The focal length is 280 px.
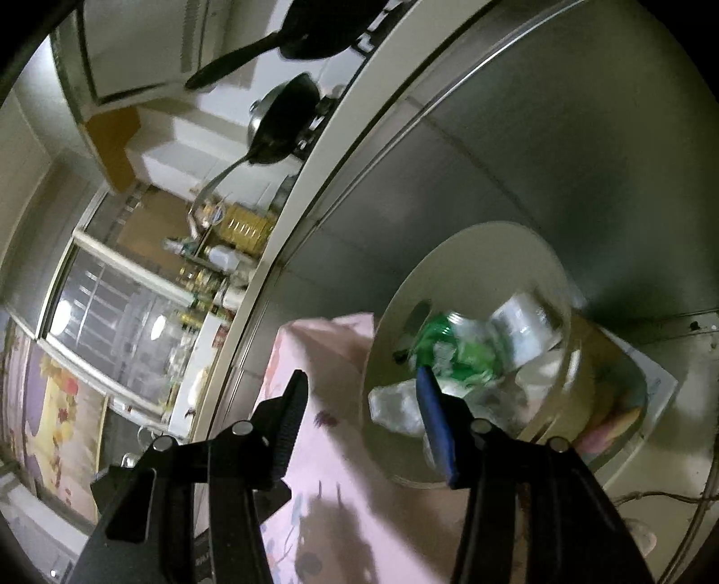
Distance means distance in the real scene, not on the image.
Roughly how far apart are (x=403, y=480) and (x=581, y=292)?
46.4cm

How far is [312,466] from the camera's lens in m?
0.20

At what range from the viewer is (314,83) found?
0.54 meters

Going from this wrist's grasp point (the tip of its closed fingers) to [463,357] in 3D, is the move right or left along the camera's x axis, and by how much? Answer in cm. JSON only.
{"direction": "right", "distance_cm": 7.9}

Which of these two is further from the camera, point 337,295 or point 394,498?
point 337,295

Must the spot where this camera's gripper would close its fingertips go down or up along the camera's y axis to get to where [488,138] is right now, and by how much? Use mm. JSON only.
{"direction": "up", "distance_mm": 225}

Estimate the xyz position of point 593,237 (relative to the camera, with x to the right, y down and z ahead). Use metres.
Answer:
(0.322, -0.098, 0.274)

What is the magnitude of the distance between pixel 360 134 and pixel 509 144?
0.19 m

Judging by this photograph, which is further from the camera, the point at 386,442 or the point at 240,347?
the point at 240,347

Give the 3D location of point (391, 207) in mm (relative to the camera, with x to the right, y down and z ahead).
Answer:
(49, -163, 429)

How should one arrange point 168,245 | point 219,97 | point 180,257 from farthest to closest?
point 180,257 → point 168,245 → point 219,97

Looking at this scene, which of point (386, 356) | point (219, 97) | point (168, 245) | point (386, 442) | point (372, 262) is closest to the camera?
point (386, 442)

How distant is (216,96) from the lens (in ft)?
2.59

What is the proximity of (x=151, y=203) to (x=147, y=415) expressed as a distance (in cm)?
118.5

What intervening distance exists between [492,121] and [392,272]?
0.43 metres

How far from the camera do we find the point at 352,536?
0.12 meters

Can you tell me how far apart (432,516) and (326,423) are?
11.6cm

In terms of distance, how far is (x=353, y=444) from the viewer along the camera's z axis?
191 millimetres

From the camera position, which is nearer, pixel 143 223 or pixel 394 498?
pixel 394 498

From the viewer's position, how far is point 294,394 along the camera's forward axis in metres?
0.10

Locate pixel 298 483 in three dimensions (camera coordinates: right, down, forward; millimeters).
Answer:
(-58, 163, 215)

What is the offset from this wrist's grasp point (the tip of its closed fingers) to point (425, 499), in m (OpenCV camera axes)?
(0.038, 0.079, 0.005)

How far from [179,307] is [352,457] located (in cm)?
144.2

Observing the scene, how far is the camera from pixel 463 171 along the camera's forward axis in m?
0.30

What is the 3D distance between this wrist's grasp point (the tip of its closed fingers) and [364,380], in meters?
0.15

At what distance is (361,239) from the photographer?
558 millimetres

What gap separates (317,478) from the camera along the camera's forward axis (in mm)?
186
